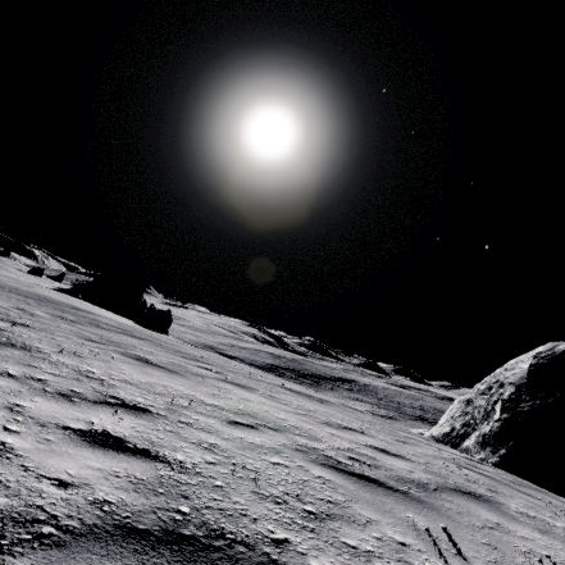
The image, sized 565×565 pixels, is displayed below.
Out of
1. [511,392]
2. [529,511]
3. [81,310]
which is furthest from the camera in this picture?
[81,310]

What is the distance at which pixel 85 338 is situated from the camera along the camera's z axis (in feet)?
23.7

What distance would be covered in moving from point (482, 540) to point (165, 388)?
3.65 metres

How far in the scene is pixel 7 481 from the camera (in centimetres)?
176

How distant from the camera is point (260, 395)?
7.12 metres

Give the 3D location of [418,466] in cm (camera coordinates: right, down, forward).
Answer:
(175, 243, 529)

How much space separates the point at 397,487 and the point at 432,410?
2609 inches

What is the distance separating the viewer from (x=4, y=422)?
94.6 inches

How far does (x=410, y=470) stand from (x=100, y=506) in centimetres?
409

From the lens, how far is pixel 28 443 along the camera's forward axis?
2213mm

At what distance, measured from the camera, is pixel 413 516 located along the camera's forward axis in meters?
3.23

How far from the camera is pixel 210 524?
2.00m

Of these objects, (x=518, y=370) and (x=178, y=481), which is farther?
(x=518, y=370)

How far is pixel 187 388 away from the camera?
18.1 feet

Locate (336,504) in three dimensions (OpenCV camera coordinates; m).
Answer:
(0.39, 1.63, 2.92)

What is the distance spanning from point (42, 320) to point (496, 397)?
11.8m

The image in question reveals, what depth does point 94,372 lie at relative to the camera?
4687 millimetres

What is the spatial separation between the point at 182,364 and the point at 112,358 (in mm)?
2160

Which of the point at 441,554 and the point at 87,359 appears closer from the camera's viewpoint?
the point at 441,554

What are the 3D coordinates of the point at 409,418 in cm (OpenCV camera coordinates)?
(1706, 1878, 5569)

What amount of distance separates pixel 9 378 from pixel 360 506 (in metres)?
3.08

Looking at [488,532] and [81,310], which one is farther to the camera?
[81,310]

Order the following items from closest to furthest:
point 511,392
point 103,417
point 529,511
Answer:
point 103,417 → point 529,511 → point 511,392
